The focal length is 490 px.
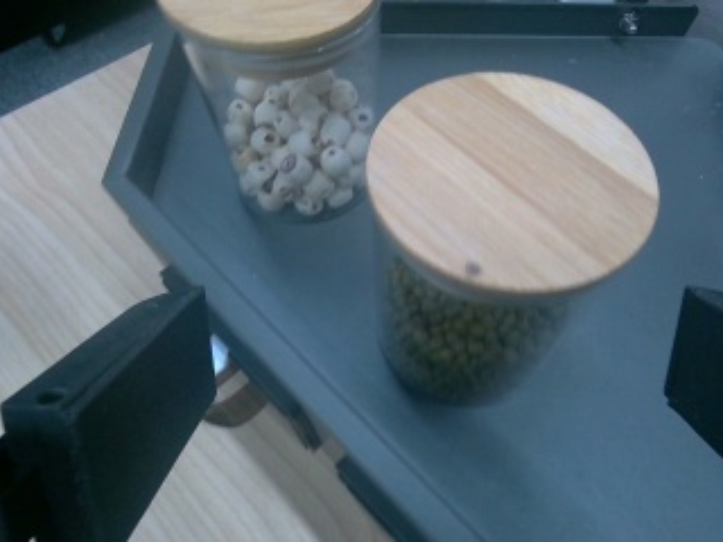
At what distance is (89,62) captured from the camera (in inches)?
49.95

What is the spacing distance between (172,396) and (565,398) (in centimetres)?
12.5

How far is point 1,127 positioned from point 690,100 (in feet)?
1.60

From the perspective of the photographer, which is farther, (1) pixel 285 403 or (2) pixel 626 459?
(1) pixel 285 403

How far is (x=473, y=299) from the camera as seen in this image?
0.322 feet

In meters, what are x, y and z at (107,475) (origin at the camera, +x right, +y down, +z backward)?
(-0.033, 0.027, -0.066)

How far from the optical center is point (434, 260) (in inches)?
3.73

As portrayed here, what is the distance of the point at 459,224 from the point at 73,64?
1.47 m

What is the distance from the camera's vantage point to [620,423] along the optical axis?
15.1 cm

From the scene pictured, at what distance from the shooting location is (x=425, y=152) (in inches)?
4.34

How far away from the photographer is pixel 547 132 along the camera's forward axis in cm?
11.2

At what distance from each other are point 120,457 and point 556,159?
0.326 ft

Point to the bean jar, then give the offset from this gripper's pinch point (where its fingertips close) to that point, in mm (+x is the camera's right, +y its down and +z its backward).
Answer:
[477,294], offset (6, -2, 16)

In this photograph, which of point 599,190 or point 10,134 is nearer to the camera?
point 599,190

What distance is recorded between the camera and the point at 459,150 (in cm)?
11.0

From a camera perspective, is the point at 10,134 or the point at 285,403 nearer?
the point at 285,403

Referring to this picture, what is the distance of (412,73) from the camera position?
0.24 metres

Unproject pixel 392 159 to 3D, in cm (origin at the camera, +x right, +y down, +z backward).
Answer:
(0.7, -2.5, -10.9)
